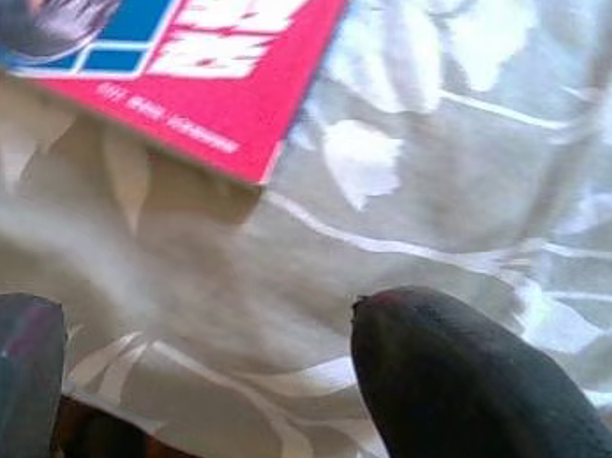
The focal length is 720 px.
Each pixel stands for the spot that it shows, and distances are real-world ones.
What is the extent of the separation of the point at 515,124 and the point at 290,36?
0.267 feet

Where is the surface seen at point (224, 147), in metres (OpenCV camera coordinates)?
(-0.026, -0.025, 0.221)

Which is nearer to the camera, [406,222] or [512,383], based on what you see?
[512,383]

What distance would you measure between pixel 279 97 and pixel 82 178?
71 millimetres

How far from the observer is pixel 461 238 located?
0.809 feet

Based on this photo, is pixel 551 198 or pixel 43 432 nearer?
pixel 43 432

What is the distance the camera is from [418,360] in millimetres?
88

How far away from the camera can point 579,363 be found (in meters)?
0.253

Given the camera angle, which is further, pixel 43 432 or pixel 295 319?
pixel 295 319

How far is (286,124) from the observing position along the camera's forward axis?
226 millimetres

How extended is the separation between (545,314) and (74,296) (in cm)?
16.4

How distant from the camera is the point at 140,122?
0.720ft

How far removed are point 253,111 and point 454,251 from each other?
0.270 feet

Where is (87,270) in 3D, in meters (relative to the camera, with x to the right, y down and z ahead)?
(-0.078, 0.015, 0.243)

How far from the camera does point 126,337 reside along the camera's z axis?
253 mm

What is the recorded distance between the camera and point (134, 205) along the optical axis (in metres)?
0.235

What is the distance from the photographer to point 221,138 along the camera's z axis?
22.2 cm

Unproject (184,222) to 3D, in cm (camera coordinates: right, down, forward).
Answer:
(-4.1, -0.2, 23.7)

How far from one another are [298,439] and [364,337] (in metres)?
0.173

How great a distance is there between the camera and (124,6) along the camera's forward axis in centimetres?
22.3

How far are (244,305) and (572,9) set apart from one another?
14.8cm
